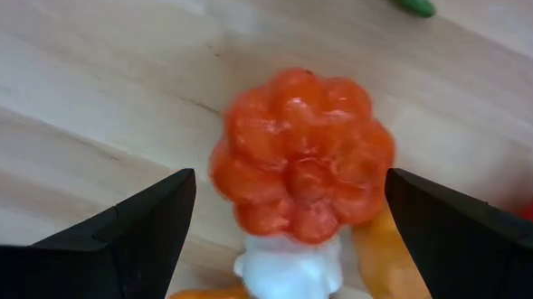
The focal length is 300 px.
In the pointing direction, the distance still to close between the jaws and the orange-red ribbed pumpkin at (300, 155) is 9 millimetres.
